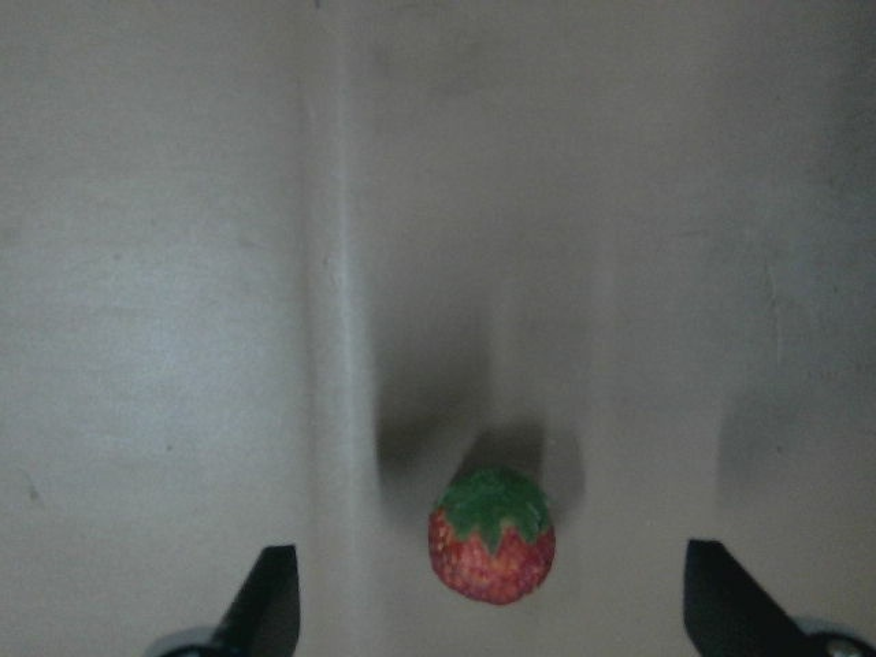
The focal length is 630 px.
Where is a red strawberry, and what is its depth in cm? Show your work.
Pixel: (490, 530)
Endpoints: (492, 468), (492, 602)
Size in the image = 602 - 468 = 134 px
Physical size: about 3.2 cm
Depth = focal length * physical size / size in the image = 630 * 3.2 / 134 = 15.0 cm
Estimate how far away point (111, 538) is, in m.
0.180
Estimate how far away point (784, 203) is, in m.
0.155
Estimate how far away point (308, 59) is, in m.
0.147
